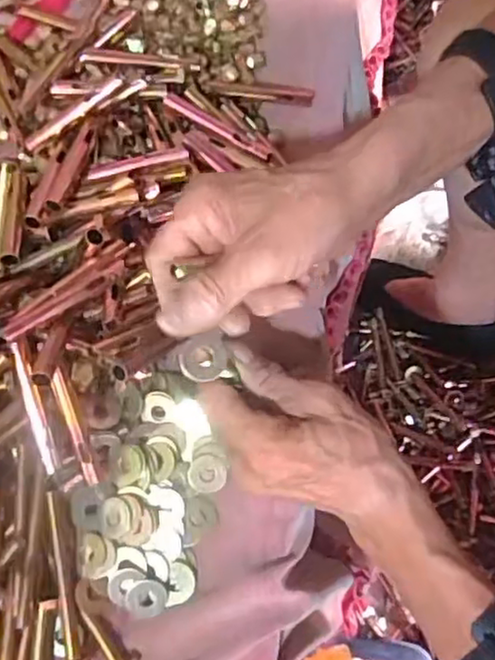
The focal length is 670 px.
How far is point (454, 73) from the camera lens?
359 mm

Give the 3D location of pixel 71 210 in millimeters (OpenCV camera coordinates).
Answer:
(-112, -77, 441)

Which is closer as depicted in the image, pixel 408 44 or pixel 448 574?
pixel 448 574

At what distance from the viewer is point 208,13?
51.0 cm

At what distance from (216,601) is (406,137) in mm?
293

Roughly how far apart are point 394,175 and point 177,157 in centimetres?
16.4

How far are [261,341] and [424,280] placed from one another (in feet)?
1.488

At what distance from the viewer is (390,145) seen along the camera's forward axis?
0.343 meters

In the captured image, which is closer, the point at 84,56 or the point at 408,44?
the point at 84,56

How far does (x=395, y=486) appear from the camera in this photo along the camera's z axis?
0.371 m

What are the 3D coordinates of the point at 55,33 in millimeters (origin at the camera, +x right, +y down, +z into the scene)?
(-147, -231, 534)

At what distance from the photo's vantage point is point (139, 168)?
44.9cm

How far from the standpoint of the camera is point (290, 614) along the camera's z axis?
414mm

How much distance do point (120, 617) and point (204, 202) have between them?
10.09 inches

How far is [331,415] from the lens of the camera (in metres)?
0.378

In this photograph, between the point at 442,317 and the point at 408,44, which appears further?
the point at 408,44

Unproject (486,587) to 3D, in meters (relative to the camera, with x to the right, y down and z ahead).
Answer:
(0.128, 0.138, 0.347)

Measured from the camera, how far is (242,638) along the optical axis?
0.404m

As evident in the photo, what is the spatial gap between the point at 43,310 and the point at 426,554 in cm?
26.2

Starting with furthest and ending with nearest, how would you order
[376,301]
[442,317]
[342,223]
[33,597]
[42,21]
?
[376,301] > [442,317] > [42,21] > [33,597] > [342,223]

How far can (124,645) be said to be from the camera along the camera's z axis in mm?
409

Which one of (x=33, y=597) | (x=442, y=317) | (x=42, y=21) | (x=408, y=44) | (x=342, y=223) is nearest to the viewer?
(x=342, y=223)

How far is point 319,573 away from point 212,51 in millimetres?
400
